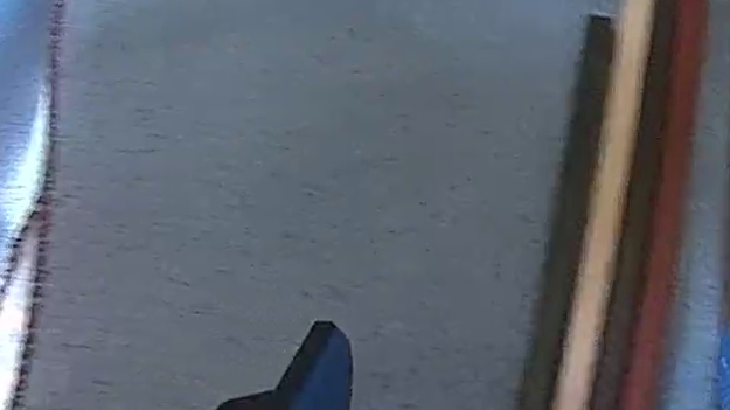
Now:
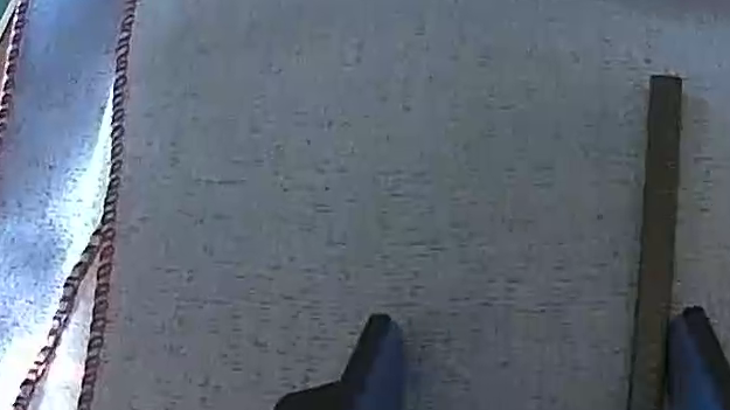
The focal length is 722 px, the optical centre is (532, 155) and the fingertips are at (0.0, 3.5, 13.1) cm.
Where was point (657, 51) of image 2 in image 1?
[510, 20]
